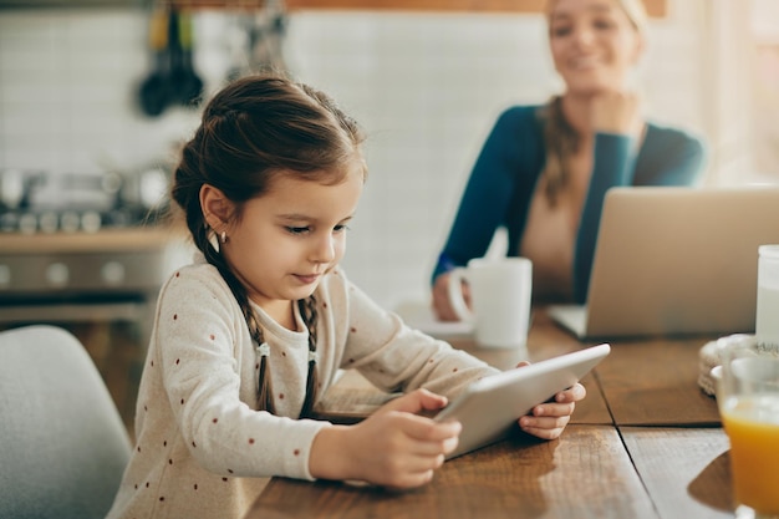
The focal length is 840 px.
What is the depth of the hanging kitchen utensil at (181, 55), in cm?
324.0
